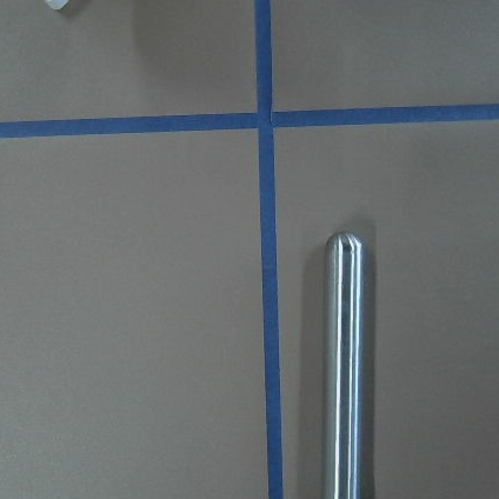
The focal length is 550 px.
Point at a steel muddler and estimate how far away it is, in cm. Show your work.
Position in the image: (343, 377)
Endpoints: (325, 398), (364, 399)
Size in the image = √((364 - 325)² + (399 - 398)²) = 39 px
Physical size ≈ 2.5 cm
Distance from the camera = focal length · physical size / size in the image = 550 · 2.5 / 39 = 35.3 cm
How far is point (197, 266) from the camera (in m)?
0.357
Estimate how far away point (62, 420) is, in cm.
36.9
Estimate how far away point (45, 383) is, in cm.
36.7
